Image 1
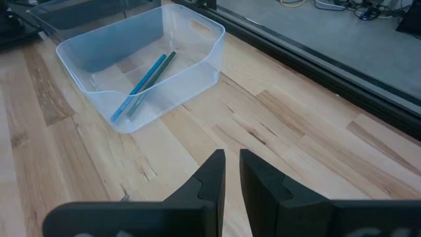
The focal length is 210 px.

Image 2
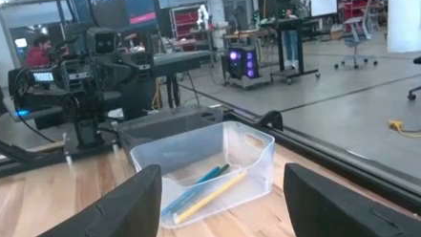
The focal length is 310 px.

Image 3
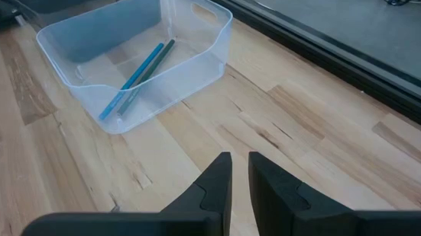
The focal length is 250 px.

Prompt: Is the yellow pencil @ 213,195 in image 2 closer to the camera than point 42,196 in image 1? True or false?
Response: false

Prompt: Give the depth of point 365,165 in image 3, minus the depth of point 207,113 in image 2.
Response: -48.3 centimeters

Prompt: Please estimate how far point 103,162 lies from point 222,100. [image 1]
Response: 17.8 centimeters

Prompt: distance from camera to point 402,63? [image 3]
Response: 167.2 centimeters

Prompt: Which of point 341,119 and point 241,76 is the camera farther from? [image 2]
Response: point 241,76

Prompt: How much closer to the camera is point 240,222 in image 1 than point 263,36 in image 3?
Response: 19.7 centimeters

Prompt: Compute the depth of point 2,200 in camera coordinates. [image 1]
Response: 22.9 centimeters

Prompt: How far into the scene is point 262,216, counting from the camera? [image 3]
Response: 8.3 centimeters

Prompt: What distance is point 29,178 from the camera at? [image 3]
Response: 25.2 centimeters

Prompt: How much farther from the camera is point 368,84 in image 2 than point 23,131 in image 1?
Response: 408.0 centimeters

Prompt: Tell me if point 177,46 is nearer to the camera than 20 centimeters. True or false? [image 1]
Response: false

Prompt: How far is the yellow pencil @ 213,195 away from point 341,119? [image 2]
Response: 313.5 centimeters

